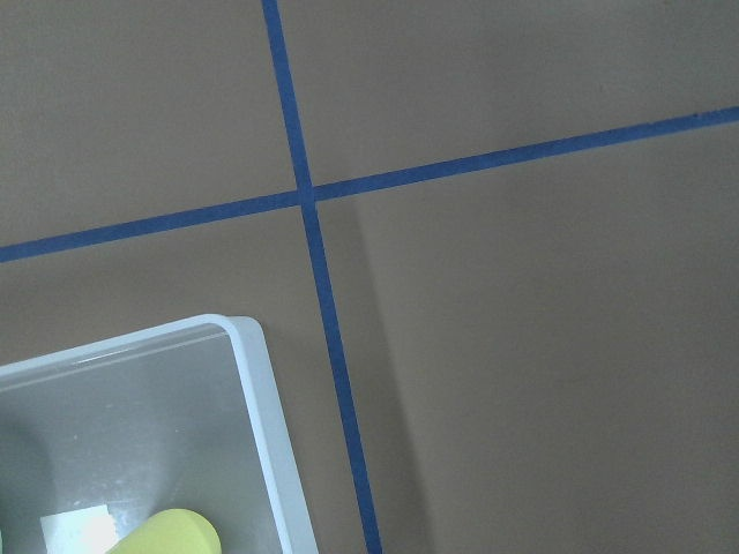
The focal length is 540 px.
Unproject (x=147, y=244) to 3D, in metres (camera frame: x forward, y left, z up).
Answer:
(0.351, 0.146, 0.024)

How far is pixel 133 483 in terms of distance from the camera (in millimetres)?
354

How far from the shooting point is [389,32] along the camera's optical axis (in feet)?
1.154

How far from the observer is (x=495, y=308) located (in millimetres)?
358

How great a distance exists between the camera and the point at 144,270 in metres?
0.352

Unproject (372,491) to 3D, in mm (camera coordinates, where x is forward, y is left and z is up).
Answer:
(359, -2, -141)

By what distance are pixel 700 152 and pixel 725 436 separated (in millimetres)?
193

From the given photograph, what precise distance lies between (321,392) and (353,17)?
9.74 inches

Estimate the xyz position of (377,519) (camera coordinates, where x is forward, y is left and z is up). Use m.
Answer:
(0.359, -0.005, -0.161)

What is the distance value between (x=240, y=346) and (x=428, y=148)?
7.28 inches

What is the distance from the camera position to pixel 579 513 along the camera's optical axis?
36.2cm

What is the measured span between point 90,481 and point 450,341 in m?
0.256

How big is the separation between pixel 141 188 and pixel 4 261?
10.2cm

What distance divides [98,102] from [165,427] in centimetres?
21.7

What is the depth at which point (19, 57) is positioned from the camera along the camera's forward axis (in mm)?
346

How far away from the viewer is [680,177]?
1.177ft

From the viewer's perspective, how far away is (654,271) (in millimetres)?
360

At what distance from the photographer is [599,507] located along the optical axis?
36.2 cm
